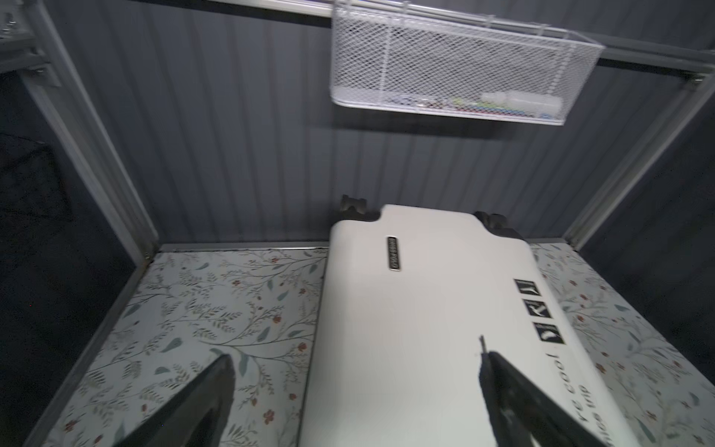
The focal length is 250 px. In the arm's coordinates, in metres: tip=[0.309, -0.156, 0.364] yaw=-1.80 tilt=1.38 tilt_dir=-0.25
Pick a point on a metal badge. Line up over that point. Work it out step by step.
Metal badge: at (393, 255)
Where the gripper would land: below the image
Offset right in the image ≈ 0.065 m
Offset up in the image ≈ 0.197 m
Image right, in the arm's axes = (cos(yaw), sin(yaw)) = (cos(-1.80), sin(-1.80)) = (-0.227, -0.974)
Image up, in the arm's axes = (-sin(yaw), cos(yaw)) = (0.974, -0.227)
Move = offset right * image right + offset up * image up = 0.065 * (-0.227, -0.974) + 0.197 * (0.974, -0.227) = (0.177, -0.108) m
New position = tip + move = (0.309, -0.156) + (0.177, -0.108) = (0.486, -0.264) m
Length of the move = sqrt(0.177^2 + (-0.108)^2) = 0.207 m
Already lined up (within 0.02 m)? 0.207 >= 0.02, so no
